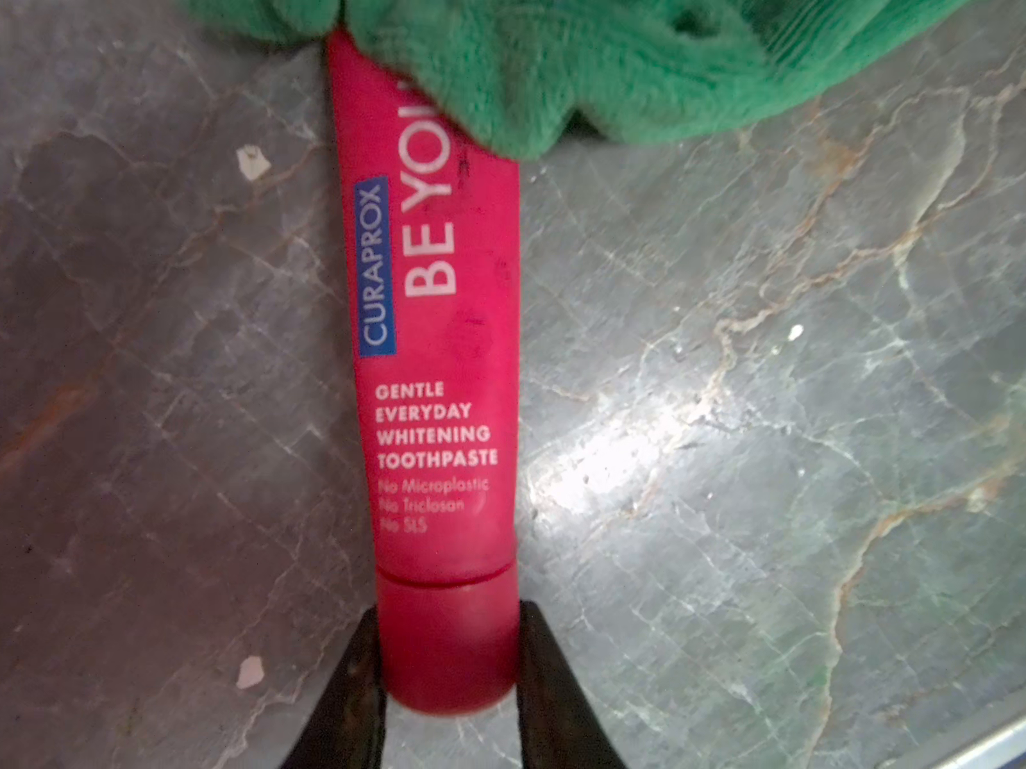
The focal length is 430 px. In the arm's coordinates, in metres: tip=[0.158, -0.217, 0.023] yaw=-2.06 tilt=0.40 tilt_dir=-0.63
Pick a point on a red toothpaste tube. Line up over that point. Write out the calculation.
Red toothpaste tube: at (438, 398)
Where the gripper would land: (451, 625)
Gap right in the image ≈ -0.003 m
Gap up in the image ≈ 0.048 m
Image right, in the arm's axes = (cos(yaw), sin(yaw)) = (cos(-2.06), sin(-2.06)) = (-0.470, -0.883)
Image up, in the arm's axes = (-sin(yaw), cos(yaw)) = (0.883, -0.470)
Move = gap right · image right + gap up · image up = -0.003 · (-0.470, -0.883) + 0.048 · (0.883, -0.470) = (0.044, -0.020) m
Goal = tip + move = (0.158, -0.217) + (0.044, -0.020) = (0.202, -0.237) m
Length of the move = √(0.044² + (-0.020)²) = 0.048 m
Lined up already (within 0.02 m)? 0.048 ≥ 0.02, so no
